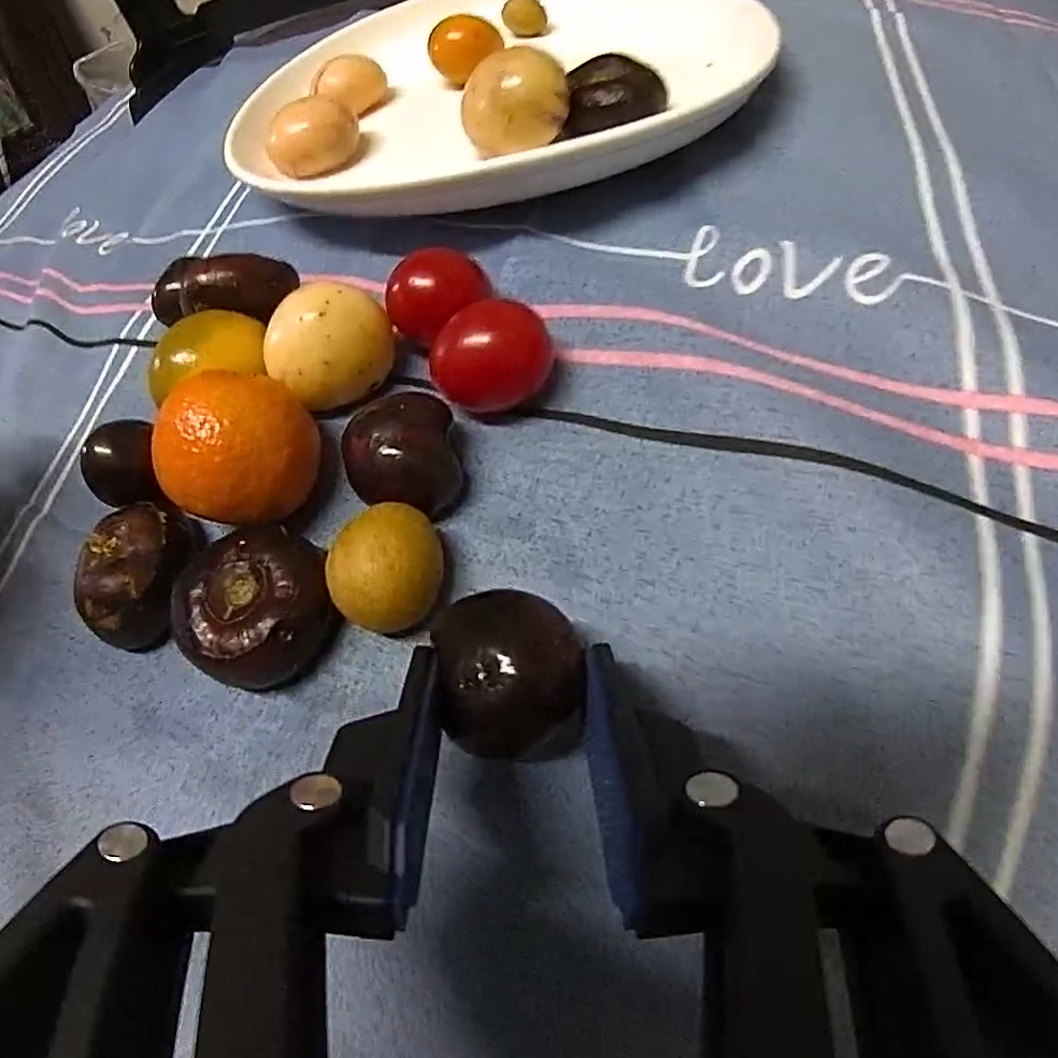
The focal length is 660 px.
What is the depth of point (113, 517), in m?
0.168
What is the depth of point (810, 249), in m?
0.177
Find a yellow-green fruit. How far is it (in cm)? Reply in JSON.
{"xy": [384, 560], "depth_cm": 13.7}
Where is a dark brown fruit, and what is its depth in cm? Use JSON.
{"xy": [253, 610], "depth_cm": 14.1}
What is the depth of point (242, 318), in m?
0.187
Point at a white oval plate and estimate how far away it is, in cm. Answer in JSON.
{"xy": [706, 37], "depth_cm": 25.2}
